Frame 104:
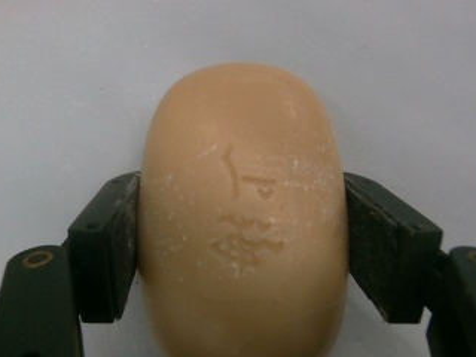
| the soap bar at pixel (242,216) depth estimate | 7.4 centimeters |
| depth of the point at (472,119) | 11.8 centimeters |
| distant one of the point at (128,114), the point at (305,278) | The point at (128,114) |
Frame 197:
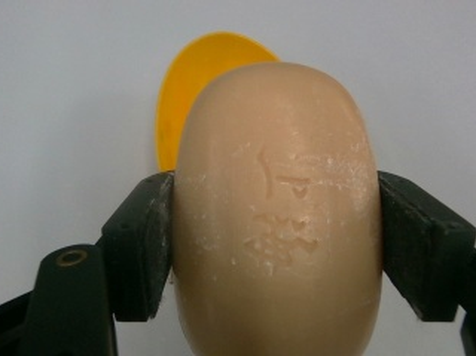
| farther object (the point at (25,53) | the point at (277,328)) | The point at (25,53) |
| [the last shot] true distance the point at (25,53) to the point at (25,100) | 4.0 centimeters |
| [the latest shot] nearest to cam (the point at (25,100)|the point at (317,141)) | The point at (317,141) |
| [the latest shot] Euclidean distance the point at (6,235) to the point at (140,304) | 16.2 centimeters |
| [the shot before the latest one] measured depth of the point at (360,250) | 8.3 centimeters |
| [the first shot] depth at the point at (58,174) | 10.6 centimeters |
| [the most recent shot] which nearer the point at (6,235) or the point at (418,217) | The point at (418,217) |
